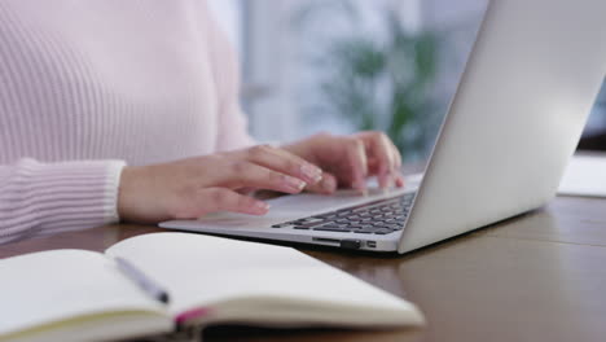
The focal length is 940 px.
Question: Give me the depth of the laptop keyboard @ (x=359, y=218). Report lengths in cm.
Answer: About 76.5 cm

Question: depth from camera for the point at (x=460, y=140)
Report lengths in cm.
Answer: About 65.7 cm

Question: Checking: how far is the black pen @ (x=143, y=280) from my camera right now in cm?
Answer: About 54.2 cm

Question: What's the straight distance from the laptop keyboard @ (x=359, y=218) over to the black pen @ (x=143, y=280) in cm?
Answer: About 26.3 cm

